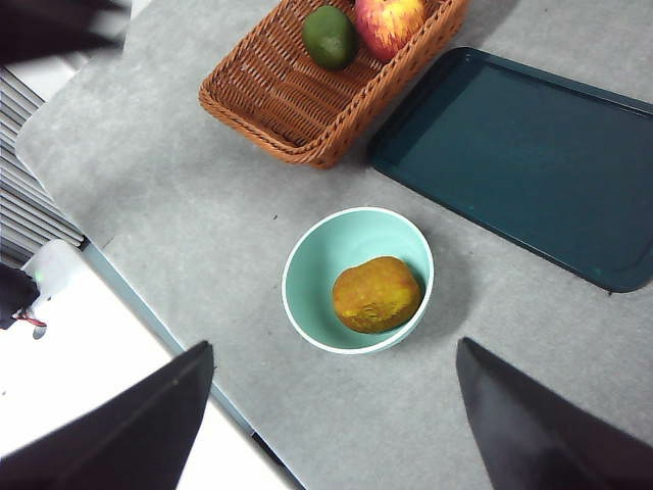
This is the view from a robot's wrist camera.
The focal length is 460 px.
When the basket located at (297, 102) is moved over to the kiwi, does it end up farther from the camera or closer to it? closer
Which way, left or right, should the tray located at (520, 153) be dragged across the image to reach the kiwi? left
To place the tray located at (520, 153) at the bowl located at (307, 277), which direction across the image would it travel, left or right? left
